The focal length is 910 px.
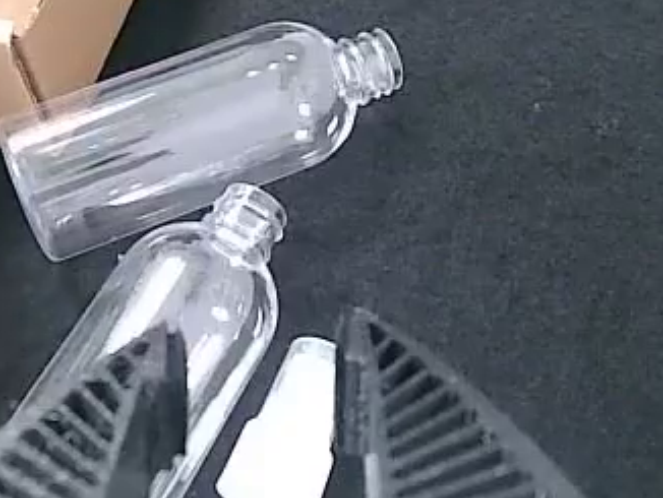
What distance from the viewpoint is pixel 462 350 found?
0.235m

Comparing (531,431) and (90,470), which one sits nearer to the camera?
(90,470)

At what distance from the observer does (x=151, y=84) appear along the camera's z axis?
240 mm

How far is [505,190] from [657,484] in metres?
0.085

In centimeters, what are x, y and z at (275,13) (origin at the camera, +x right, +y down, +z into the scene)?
(-1.8, -7.6, 29.2)

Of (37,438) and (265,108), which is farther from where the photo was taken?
(265,108)

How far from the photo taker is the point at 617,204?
255mm

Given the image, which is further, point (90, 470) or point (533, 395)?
point (533, 395)

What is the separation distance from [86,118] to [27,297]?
0.169 feet

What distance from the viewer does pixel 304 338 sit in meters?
0.234

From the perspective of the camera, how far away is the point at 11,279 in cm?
24.8

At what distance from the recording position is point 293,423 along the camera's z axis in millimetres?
218

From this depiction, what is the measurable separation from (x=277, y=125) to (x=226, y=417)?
77mm

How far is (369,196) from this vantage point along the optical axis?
0.258 m

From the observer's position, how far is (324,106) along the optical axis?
9.60 inches

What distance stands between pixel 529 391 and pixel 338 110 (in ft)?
0.289

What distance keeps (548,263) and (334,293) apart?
5.7 cm

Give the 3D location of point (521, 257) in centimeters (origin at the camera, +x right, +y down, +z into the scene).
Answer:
(5.1, 0.2, 24.8)

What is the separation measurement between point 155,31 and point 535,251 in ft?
0.452

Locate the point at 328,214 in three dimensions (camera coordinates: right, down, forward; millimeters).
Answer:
(-1, -10, 256)

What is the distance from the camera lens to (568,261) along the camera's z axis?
24.7cm
